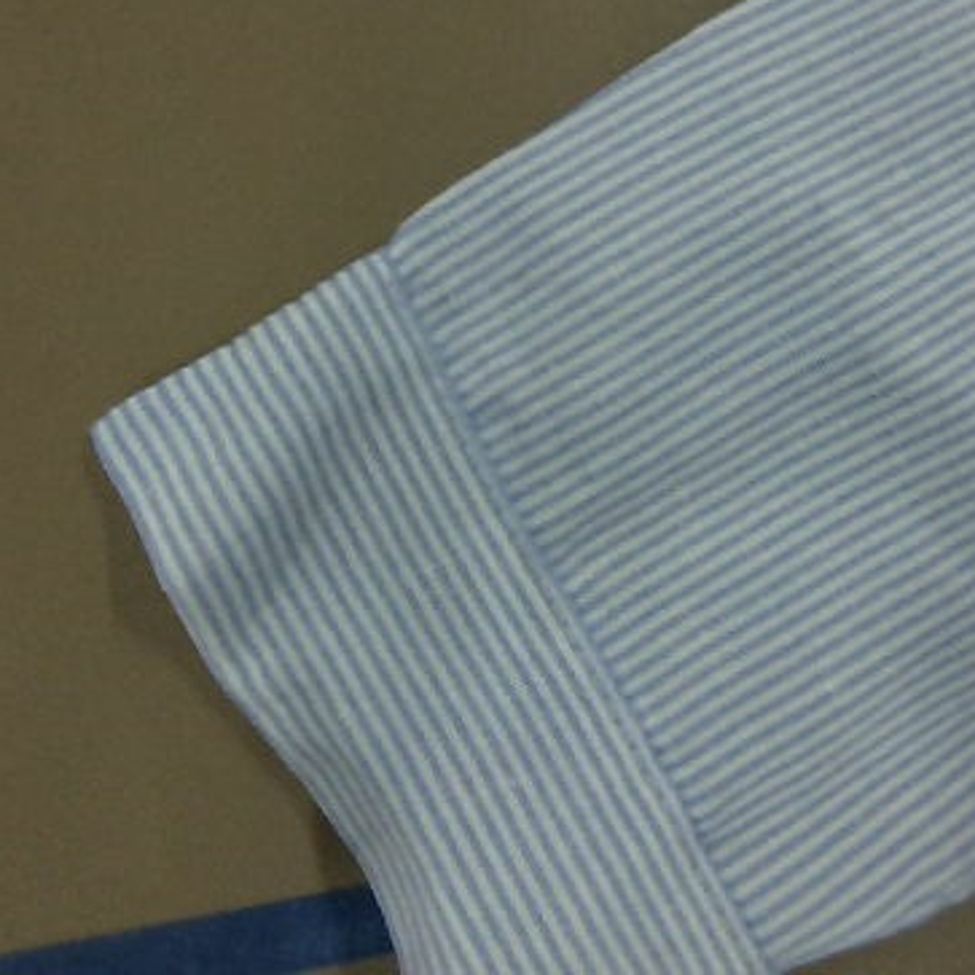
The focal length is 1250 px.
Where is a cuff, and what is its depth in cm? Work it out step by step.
Position in the image: (428, 680)
Opposite edges: (290, 762), (567, 613)
Size in pixels = sqrt((567 - 290)**2 + (762 - 613)**2) = 315 px
Physical size ~ 4.0 cm
Depth = focal length * physical size / size in pixels = 1250 * 4.0 / 315 = 15.9 cm
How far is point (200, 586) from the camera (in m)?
0.16
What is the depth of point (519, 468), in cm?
16.4
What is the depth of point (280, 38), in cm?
16.4
